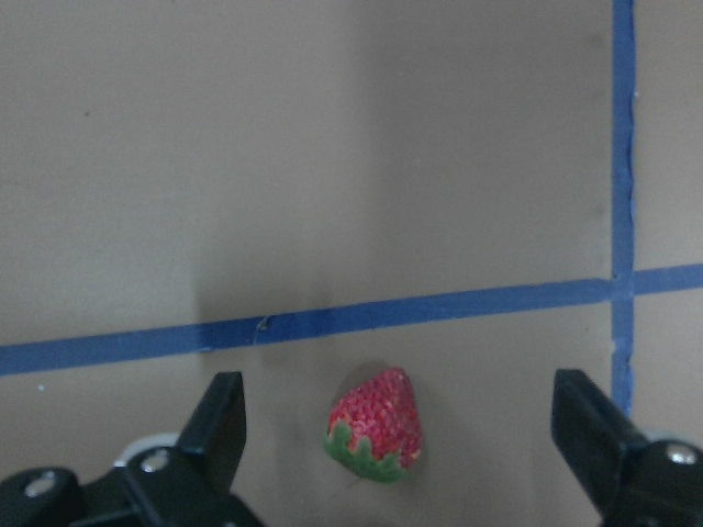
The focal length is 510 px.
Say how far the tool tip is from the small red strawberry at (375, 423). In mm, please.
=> 14 mm.
